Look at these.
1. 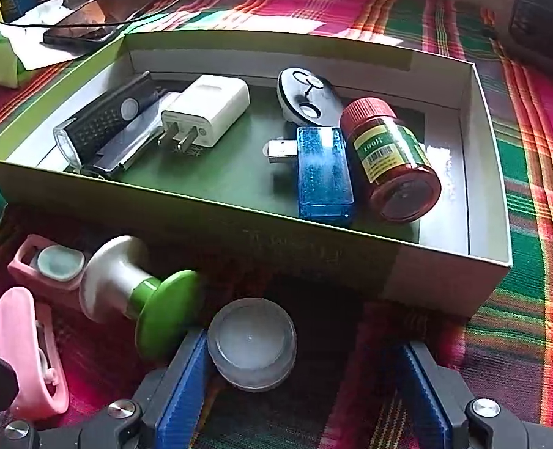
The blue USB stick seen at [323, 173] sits one hundred fifty-six millimetres from the camera.
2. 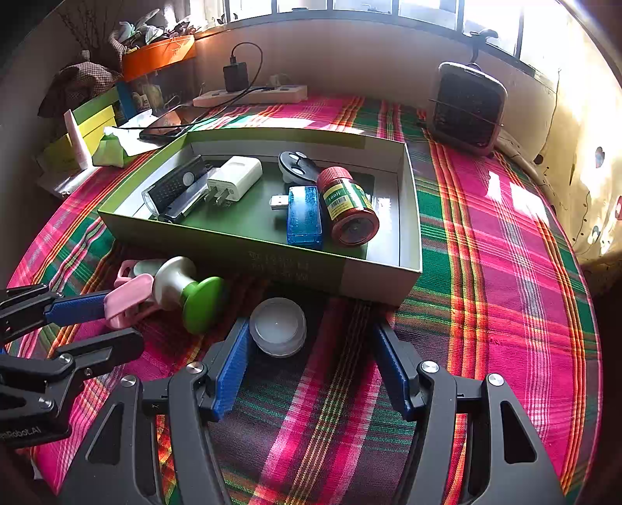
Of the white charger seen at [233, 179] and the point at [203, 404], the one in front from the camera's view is the point at [203, 404].
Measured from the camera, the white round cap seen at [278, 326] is one hundred nine millimetres away.
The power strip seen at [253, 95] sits three hundred ninety millimetres from the camera.
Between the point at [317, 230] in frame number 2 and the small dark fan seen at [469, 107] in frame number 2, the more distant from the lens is the small dark fan seen at [469, 107] in frame number 2.
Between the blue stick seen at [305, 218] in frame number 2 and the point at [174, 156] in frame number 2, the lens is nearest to the blue stick seen at [305, 218] in frame number 2.
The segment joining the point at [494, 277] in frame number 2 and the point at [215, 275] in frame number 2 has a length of two hundred one millimetres.
